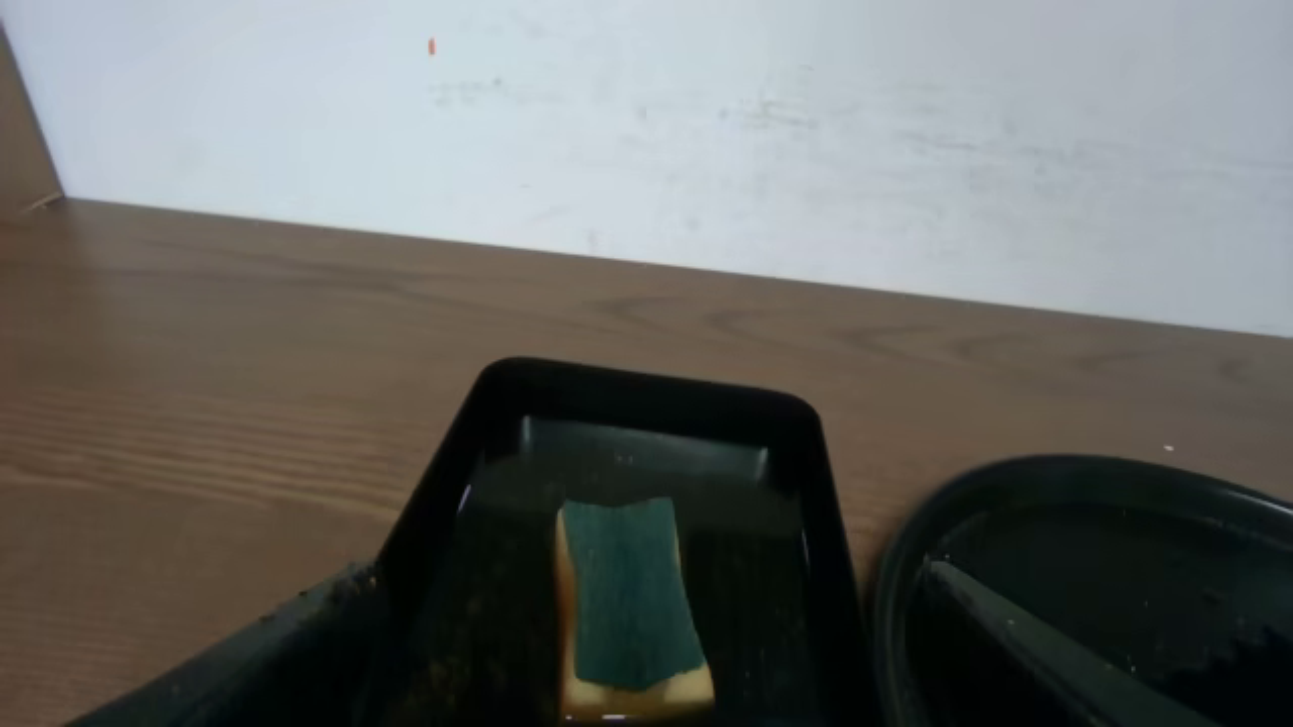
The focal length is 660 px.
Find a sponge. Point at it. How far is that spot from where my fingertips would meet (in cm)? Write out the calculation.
Where the fingertips would meet: pixel (644, 596), depth ≈ 9.5 cm
Sponge: pixel (635, 669), depth ≈ 23.0 cm
Ahead = object depth − fingertip depth = 23.0 − 9.5 = 13.5 cm
Right of the fingertips ≈ -0.5 cm
Down from the fingertips ≈ 7.3 cm
Straight-line distance = √(ahead² + right² + down²) = √(13.5² + (-0.5)² + 7.3²) = 15.4 cm
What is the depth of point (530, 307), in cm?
50.4
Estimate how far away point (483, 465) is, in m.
0.344
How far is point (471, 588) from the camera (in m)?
0.281
